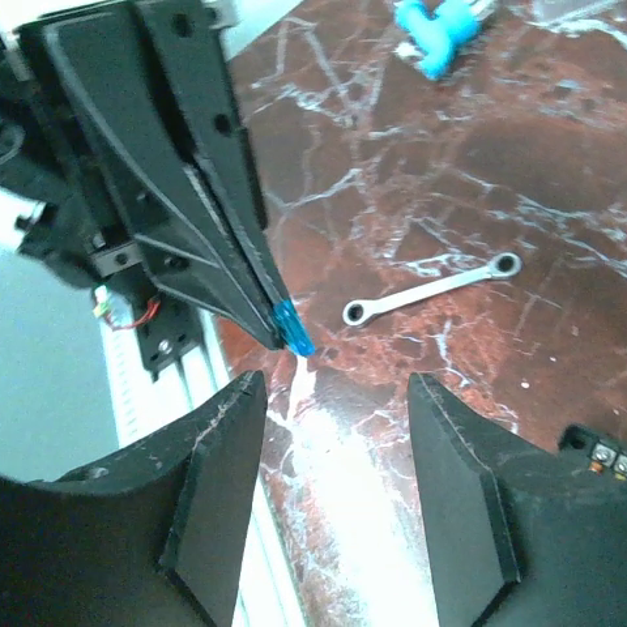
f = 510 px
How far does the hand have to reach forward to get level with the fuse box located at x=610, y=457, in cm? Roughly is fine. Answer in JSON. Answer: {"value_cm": 4}
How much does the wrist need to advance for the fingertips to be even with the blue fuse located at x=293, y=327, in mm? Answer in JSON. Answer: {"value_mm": 25}
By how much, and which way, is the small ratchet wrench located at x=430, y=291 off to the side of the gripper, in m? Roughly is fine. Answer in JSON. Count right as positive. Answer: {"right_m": 0.07}
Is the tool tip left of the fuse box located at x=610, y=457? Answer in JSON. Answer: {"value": true}
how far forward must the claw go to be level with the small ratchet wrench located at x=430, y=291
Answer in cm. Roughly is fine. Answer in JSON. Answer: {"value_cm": 18}
